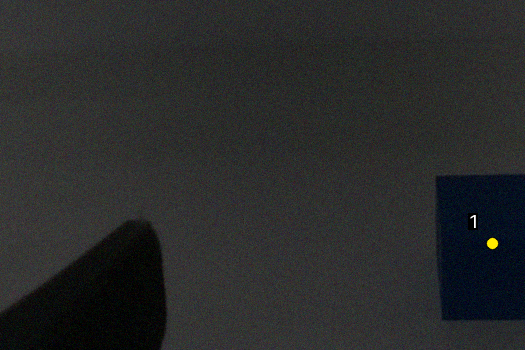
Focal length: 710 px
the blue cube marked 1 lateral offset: right 6.0 centimeters
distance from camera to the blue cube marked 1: 32.0 centimeters
